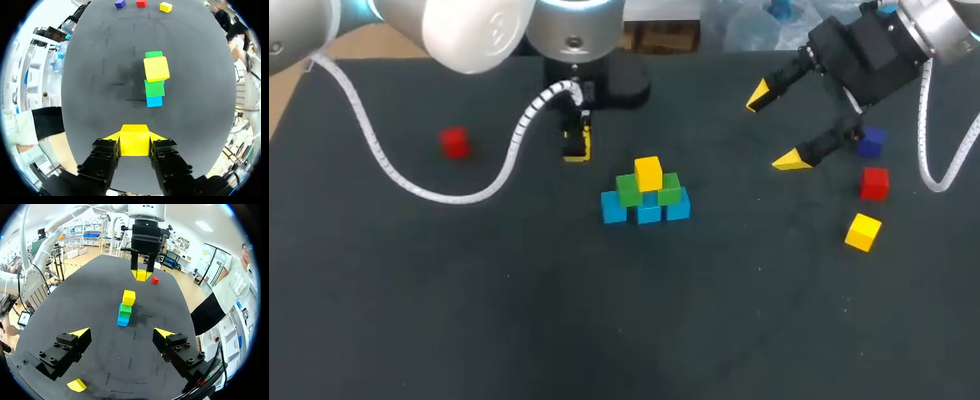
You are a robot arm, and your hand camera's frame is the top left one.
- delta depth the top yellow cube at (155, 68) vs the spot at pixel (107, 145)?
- By about 36 mm.
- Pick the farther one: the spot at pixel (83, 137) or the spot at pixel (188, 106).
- It would be the spot at pixel (83, 137).
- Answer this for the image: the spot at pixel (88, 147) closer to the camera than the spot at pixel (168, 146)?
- No.
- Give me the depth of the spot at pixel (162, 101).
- The camera is 192 mm from the spot at pixel (162, 101).
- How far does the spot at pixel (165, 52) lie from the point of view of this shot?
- The camera is 180 mm from the spot at pixel (165, 52).
